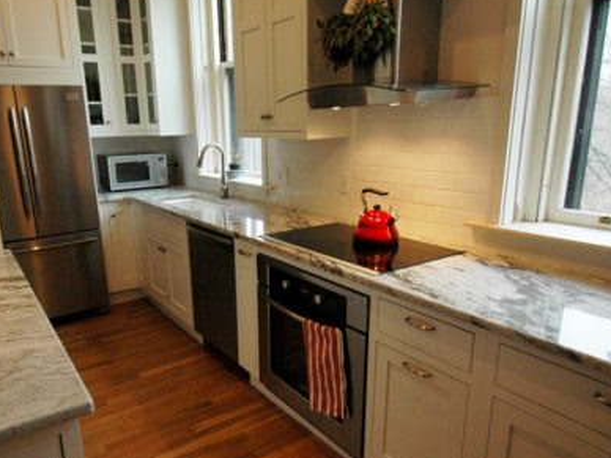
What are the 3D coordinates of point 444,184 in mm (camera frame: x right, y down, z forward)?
(617, -195, 2184)

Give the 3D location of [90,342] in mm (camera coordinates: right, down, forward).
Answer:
(-1581, 832, 3198)

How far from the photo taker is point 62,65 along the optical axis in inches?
130

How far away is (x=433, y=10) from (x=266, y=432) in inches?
83.0

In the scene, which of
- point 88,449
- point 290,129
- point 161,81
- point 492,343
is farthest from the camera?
point 161,81

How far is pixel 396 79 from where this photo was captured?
2.00m

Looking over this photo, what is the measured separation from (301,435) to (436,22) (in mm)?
2020

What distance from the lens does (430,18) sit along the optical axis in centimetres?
207

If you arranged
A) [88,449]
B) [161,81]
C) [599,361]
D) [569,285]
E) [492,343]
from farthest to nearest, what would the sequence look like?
[161,81] > [88,449] > [569,285] > [492,343] > [599,361]

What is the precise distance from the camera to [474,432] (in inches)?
59.1

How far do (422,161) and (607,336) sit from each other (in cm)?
116

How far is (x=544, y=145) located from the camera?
1.99 metres

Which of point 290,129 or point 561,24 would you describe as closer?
point 561,24

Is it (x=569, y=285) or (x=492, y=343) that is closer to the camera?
(x=492, y=343)

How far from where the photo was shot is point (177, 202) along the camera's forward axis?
3.46 meters

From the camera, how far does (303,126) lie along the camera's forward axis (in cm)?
245

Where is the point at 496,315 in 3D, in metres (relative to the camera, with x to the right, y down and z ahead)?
(0.55, 0.26, 1.41)

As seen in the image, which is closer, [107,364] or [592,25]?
[592,25]

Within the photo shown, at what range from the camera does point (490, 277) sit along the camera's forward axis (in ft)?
5.79

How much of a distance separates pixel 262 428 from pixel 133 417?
0.70m

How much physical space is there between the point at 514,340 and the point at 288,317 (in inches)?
41.8

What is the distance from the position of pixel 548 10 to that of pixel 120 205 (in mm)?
3176

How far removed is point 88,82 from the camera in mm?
3698
